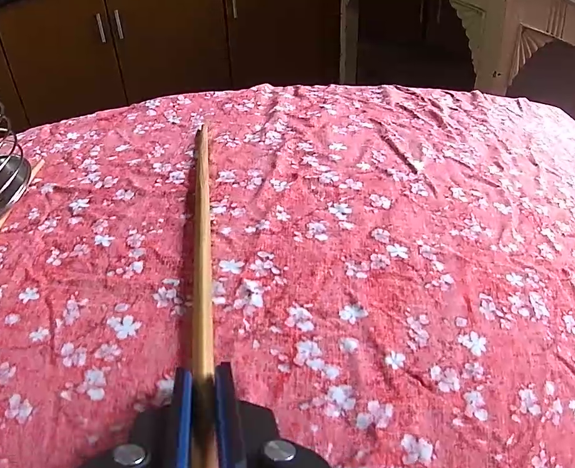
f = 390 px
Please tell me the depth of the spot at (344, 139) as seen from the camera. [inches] Approx. 10 inches
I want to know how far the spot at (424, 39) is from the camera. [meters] Approx. 1.31 meters
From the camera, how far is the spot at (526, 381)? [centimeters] Approx. 13 centimeters
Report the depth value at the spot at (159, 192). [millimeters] Approx. 200 millimeters
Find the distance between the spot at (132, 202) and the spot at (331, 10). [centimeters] Approx. 132 centimeters
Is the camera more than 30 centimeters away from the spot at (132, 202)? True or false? False
